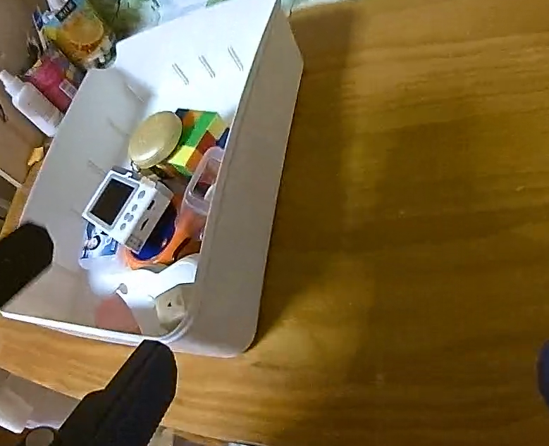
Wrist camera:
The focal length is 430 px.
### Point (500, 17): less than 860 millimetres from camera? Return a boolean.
true

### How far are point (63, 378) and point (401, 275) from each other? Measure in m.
about 0.341 metres

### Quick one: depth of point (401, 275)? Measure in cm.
about 28.2 centimetres

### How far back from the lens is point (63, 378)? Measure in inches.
about 15.1 inches

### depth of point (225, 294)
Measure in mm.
about 270 millimetres

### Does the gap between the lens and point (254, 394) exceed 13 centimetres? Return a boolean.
true

